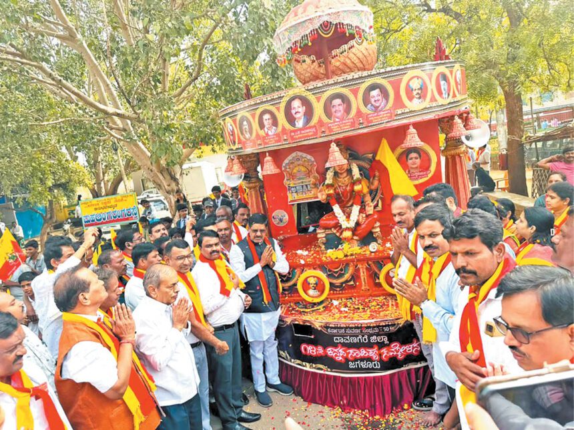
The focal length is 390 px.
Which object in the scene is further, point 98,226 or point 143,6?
point 98,226

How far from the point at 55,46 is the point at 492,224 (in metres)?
13.4

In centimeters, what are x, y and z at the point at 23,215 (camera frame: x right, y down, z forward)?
(-1663, 2, 2484)

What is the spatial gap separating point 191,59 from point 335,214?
7870 millimetres

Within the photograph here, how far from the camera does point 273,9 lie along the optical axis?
820cm

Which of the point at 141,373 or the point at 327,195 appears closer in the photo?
the point at 141,373

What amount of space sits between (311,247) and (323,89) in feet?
8.20

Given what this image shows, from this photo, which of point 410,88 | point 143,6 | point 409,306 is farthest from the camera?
point 143,6

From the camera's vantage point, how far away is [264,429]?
161 inches

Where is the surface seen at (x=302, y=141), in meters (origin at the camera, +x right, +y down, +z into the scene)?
(0.20, -0.96, 5.15)

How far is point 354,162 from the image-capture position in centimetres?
612

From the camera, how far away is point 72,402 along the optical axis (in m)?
2.47

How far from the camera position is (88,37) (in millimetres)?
10039

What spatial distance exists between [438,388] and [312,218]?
12.2 feet

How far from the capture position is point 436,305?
304 centimetres

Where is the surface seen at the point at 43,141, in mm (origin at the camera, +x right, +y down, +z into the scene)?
(-8304, -2511, 13422)

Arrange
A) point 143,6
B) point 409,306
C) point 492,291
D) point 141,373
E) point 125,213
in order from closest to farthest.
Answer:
point 492,291 → point 141,373 → point 409,306 → point 143,6 → point 125,213

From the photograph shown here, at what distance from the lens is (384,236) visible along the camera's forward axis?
20.0 feet

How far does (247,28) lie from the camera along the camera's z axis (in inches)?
320

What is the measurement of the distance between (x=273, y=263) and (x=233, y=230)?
1.79 meters

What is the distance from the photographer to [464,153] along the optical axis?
6.52 m

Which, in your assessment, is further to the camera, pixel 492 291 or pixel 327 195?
pixel 327 195

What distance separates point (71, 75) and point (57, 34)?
3110mm
